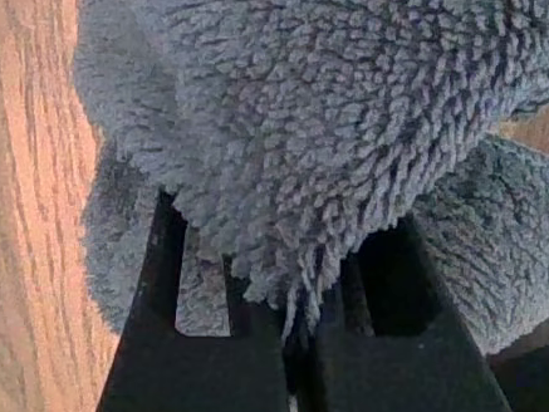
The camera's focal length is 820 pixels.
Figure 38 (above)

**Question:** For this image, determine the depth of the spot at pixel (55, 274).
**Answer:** 22.3 inches

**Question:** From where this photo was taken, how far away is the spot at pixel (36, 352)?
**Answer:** 23.6 inches

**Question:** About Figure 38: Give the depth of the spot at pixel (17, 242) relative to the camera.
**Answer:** 21.7 inches

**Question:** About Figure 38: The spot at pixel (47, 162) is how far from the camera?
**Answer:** 20.5 inches

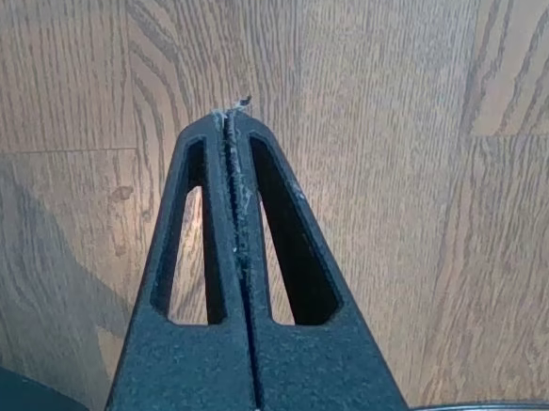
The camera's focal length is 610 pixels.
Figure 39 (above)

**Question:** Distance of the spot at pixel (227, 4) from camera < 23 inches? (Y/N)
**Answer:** Y

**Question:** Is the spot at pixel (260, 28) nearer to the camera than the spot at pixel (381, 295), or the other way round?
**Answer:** the spot at pixel (260, 28)

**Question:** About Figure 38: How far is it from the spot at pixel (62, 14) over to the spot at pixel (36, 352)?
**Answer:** 10.3 inches

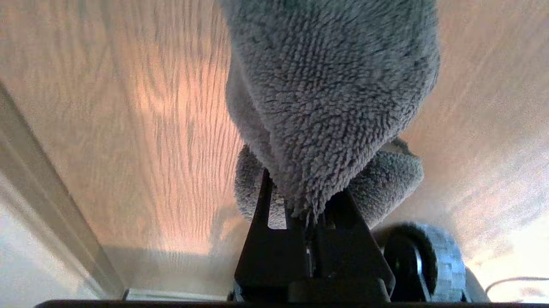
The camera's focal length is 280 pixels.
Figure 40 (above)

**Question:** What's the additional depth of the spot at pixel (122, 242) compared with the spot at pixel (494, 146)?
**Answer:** 10.1 inches

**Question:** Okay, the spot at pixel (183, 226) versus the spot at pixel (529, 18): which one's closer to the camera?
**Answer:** the spot at pixel (529, 18)

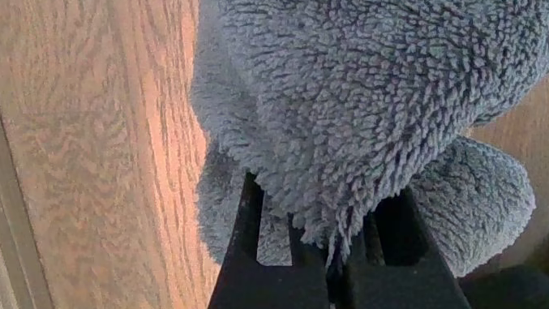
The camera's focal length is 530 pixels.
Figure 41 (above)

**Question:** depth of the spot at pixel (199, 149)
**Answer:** 20.9 inches

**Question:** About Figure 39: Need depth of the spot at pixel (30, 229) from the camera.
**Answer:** 19.0 inches

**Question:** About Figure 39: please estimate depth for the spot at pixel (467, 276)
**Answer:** 21.7 inches

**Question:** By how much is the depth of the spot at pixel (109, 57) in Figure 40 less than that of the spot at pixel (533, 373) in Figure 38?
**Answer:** 10.1 inches

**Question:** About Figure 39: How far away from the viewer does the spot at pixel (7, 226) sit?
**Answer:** 18.9 inches

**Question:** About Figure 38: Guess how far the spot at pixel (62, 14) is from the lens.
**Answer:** 18.5 inches

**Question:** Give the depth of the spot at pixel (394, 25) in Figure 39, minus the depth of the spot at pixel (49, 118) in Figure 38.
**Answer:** -2.7 inches

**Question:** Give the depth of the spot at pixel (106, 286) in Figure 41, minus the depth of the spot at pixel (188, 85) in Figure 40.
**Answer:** 12.3 inches

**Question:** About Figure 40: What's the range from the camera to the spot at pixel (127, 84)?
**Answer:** 12.0 inches

